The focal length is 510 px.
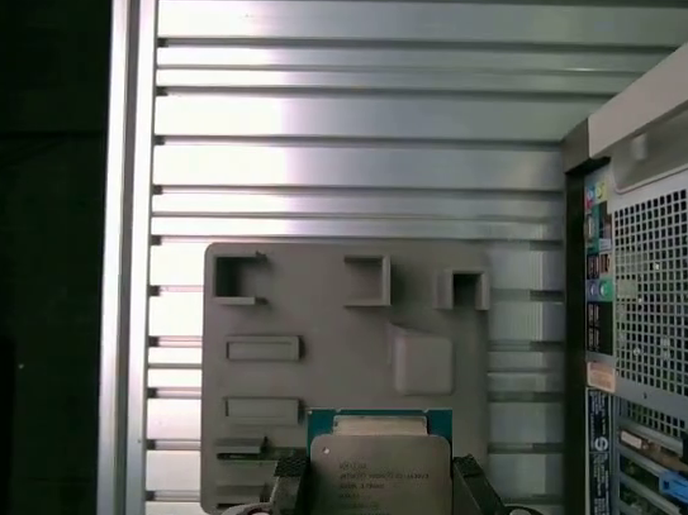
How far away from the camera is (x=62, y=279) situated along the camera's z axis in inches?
48.44

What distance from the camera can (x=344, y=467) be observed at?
5.79 inches

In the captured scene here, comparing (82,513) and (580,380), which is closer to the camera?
(580,380)

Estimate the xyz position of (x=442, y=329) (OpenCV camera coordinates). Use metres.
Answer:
(0.076, 0.056, 0.385)

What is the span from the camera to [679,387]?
26.5 centimetres

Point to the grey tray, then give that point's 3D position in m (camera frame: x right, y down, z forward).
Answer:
(327,314), at (-0.013, 0.044, 0.385)

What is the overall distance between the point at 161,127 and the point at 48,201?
40.41 inches

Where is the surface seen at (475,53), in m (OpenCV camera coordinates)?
(0.106, -0.163, 0.407)

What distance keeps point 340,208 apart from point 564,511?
295 mm

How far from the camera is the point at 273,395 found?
14.88 inches

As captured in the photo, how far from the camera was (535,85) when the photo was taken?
405 mm

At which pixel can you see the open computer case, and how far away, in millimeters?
(668,289), 276 millimeters

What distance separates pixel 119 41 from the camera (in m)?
0.409

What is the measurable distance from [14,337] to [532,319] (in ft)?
4.168

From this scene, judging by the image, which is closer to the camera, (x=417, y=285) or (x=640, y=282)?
(x=640, y=282)

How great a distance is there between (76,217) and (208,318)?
1032 millimetres

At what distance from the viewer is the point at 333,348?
0.383 metres

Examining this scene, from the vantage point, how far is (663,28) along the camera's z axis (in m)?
0.407

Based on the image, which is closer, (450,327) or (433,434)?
(433,434)

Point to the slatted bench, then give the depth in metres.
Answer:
[364, 123], 0.403 metres
